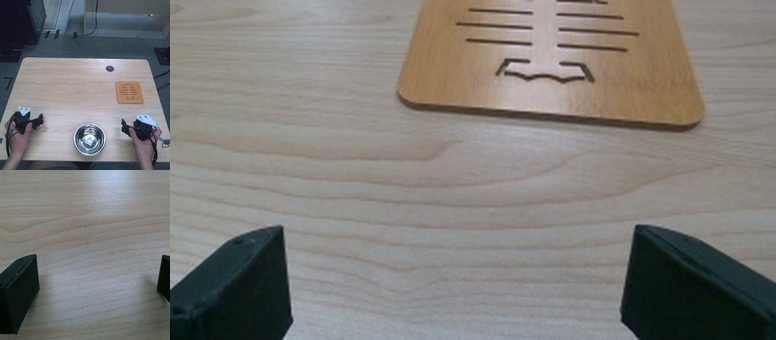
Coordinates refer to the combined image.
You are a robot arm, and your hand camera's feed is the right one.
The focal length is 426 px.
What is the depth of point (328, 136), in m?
0.19
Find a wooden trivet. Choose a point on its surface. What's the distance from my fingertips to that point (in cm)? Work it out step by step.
Where the fingertips would meet: at (454, 255), depth ~ 11.2 cm
Wooden trivet: at (550, 49), depth ~ 21.7 cm
Forward = object depth - fingertip depth = 21.7 - 11.2 = 10.5 cm
Right of the fingertips ~ 5.8 cm
Down from the fingertips ~ -9.8 cm
Distance = sqrt(forward**2 + right**2 + down**2) = sqrt(10.5**2 + 5.8**2 + (-9.8)**2) = 15.5 cm
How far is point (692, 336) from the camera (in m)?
0.08
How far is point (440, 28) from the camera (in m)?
0.23
